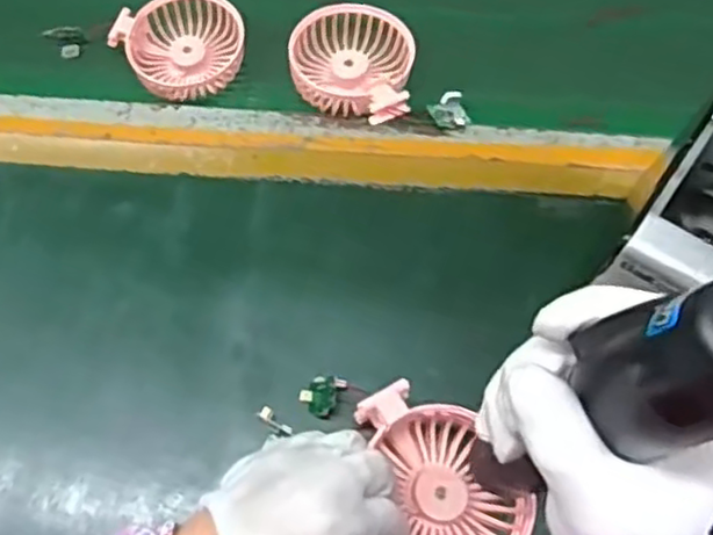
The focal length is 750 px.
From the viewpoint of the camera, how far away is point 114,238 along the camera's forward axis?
522 mm

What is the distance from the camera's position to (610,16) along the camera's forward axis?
0.739m

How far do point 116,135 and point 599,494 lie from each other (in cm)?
43.0

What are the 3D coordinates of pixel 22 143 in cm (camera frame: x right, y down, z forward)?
(-25.4, -9.4, 53.6)

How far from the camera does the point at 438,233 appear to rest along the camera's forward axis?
1.700ft

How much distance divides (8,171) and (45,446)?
20.7 centimetres

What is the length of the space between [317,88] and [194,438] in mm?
266

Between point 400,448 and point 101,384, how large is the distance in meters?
0.197

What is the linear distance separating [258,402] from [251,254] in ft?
0.342

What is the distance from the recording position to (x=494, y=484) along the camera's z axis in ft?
1.191

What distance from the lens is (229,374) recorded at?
485mm

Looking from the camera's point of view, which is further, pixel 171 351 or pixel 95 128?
pixel 95 128

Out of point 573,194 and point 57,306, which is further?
point 573,194

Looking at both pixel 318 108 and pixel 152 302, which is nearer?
pixel 152 302

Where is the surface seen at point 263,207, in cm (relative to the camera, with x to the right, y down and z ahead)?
(-6.9, -4.3, 53.3)

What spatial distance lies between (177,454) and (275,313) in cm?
11.1

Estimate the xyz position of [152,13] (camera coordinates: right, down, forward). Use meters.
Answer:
(-0.162, -0.201, 0.572)

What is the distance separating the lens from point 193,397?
479mm

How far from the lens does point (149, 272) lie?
516 mm

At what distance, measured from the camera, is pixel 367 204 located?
1.724 feet

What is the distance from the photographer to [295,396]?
0.478 m
